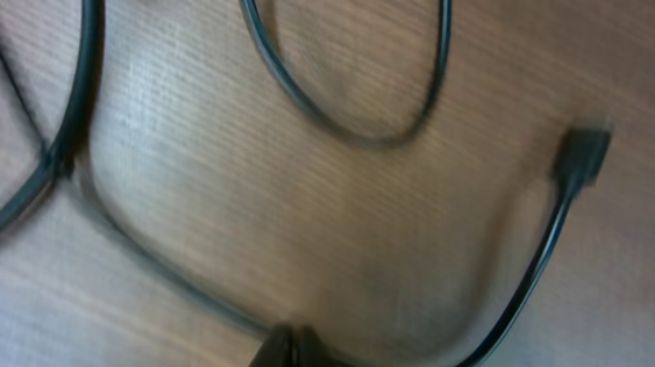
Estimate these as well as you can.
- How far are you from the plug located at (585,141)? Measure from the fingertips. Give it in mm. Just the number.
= 104
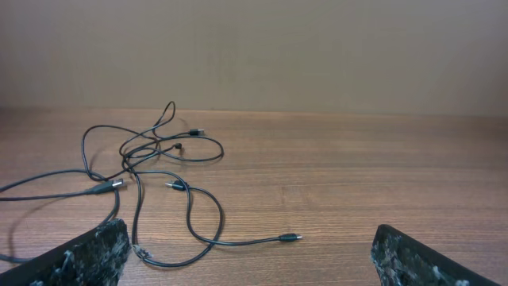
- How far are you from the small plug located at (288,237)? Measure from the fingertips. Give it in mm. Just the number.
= 218
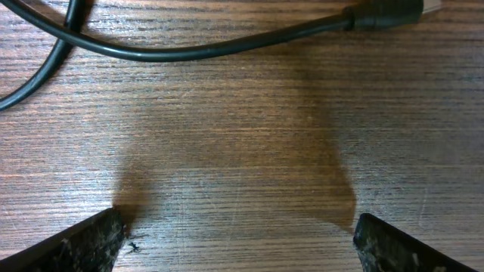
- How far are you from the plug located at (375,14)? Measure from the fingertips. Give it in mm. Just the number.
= 83
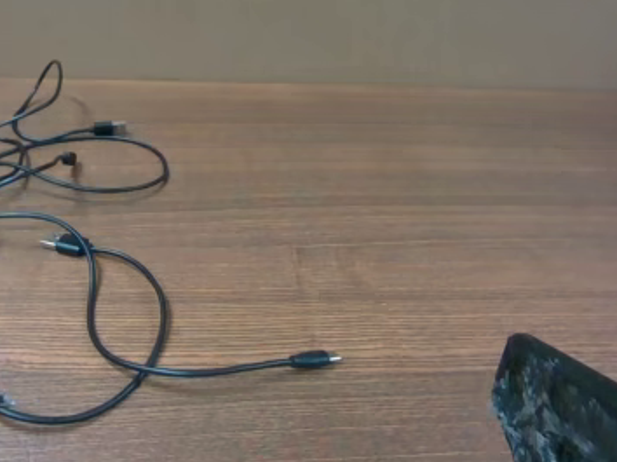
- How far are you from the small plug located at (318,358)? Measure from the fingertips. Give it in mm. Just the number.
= 218
